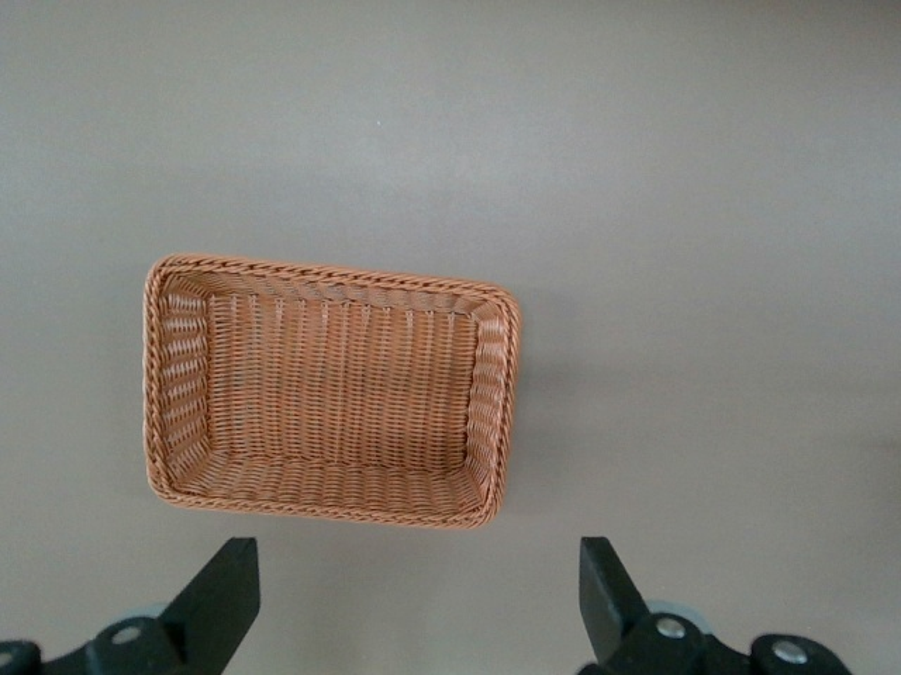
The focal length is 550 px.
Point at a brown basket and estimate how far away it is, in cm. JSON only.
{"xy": [330, 393], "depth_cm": 56.6}
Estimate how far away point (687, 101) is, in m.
0.530
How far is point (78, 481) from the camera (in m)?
0.576
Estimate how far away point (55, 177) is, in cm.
52.3
